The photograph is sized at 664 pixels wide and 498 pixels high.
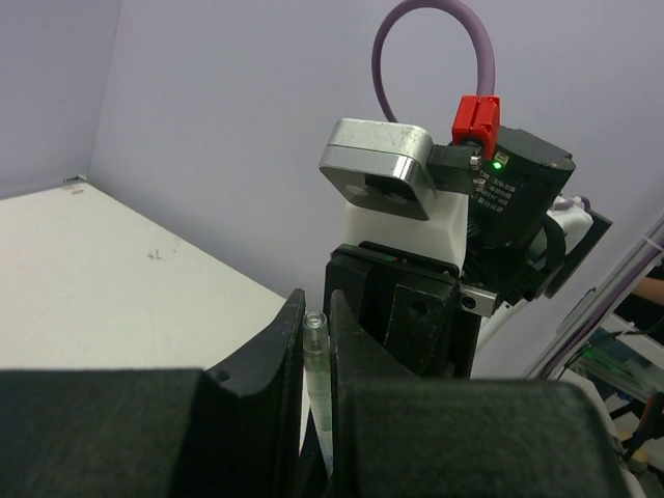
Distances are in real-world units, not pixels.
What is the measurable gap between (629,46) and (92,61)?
91.7cm

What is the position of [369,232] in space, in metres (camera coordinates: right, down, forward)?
(0.015, -0.009, 0.191)

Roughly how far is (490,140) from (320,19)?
2.111 ft

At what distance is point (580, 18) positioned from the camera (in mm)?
583

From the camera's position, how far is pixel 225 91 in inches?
30.30

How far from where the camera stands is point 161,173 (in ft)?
2.829

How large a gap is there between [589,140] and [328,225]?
1.533 feet

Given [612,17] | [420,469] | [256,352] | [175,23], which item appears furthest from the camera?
[175,23]

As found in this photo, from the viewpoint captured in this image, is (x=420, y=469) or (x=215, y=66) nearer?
(x=420, y=469)

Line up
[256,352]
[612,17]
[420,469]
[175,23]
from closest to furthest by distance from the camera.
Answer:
[420,469], [256,352], [612,17], [175,23]

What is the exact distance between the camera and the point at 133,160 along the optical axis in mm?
871

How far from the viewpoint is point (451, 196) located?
0.170 meters

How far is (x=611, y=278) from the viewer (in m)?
0.677

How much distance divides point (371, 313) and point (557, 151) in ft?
0.454

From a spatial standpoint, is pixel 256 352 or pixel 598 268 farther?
pixel 598 268

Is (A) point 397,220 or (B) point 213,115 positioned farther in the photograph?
(B) point 213,115

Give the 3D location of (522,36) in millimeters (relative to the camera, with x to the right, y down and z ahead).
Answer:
(280, -328, 609)

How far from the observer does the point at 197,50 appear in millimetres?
758

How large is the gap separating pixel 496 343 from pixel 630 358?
76.3 cm

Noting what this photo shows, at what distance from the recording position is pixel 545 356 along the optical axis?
0.751 metres

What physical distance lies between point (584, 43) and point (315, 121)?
0.439m

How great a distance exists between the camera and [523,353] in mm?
777

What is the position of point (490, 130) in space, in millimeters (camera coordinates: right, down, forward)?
(57, -46, 151)
